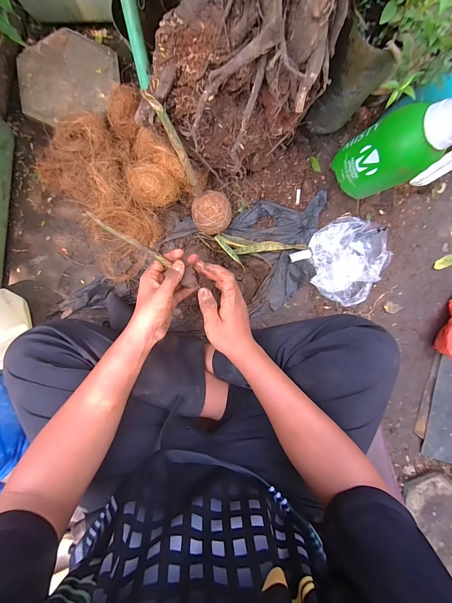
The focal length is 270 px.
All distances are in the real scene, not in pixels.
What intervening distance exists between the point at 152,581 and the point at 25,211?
70.0cm

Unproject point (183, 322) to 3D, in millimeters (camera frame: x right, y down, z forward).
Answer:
(-98, 49, 630)

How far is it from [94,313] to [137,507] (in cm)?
41.9

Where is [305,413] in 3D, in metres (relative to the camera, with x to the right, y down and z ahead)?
(0.108, 0.152, 0.370)

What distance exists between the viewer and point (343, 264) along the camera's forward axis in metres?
0.65

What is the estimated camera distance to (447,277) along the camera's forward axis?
2.285 ft

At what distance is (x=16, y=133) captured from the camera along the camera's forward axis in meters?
0.62

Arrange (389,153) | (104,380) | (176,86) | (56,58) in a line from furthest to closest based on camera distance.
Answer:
1. (56,58)
2. (389,153)
3. (176,86)
4. (104,380)

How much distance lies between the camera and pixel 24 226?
612 millimetres

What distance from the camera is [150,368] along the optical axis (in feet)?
1.50

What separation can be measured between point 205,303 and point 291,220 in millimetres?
365

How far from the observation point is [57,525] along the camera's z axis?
0.986 ft

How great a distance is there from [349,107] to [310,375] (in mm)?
523

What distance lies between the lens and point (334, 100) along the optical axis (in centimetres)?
52.1

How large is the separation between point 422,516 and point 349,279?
0.57 metres

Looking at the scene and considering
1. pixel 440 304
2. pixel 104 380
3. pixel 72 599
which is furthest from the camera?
pixel 440 304

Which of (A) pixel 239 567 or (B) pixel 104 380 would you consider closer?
(A) pixel 239 567

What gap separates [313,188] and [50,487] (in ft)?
2.32

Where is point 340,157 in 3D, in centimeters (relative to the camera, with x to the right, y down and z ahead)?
(25.1, -31.6, 59.7)

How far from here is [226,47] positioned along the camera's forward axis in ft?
1.22

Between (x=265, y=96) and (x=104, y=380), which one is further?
(x=265, y=96)

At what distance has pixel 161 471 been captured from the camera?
362mm

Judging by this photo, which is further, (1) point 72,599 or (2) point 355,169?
(2) point 355,169
